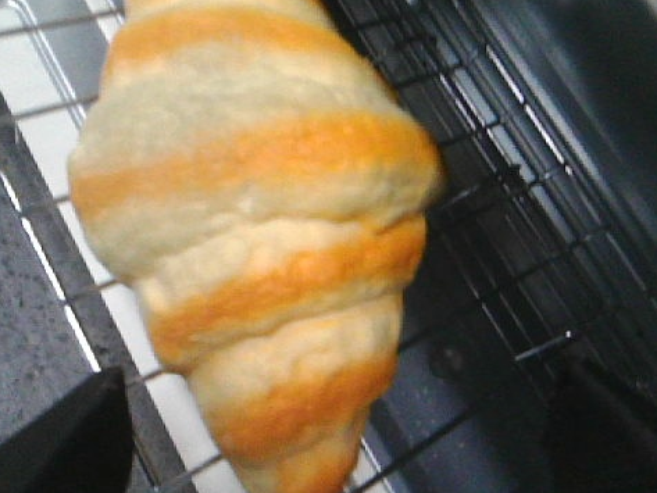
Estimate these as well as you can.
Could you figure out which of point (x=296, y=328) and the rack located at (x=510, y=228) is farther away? The rack located at (x=510, y=228)
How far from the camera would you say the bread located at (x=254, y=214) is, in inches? 4.9 in
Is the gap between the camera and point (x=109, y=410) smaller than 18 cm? Yes
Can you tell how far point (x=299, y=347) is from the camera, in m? 0.130 m
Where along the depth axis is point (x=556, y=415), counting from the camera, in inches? 4.4 in
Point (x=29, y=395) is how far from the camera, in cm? 20.7 cm
